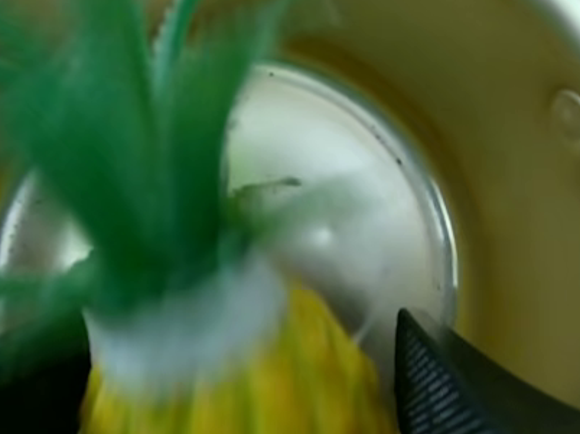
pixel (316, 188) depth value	0.15 meters
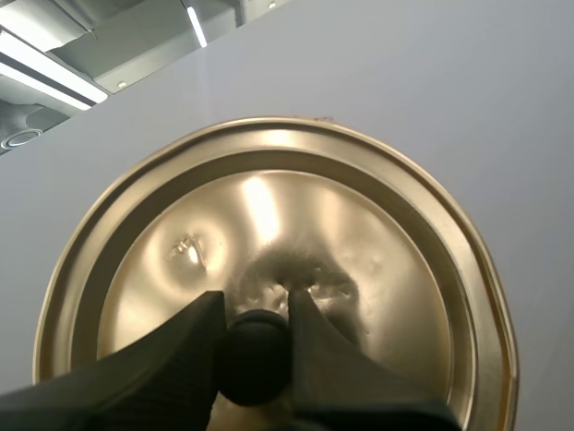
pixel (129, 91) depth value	0.37 meters
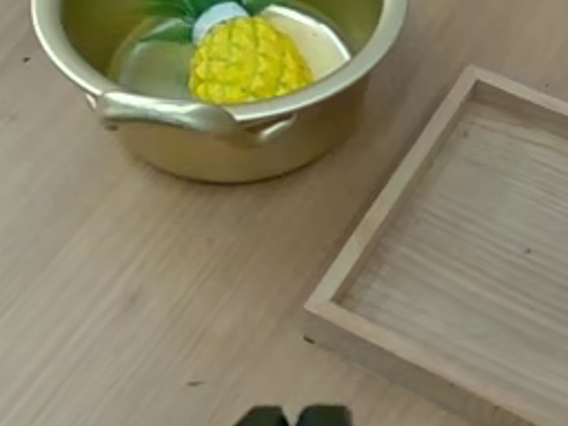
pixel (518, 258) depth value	0.37 meters
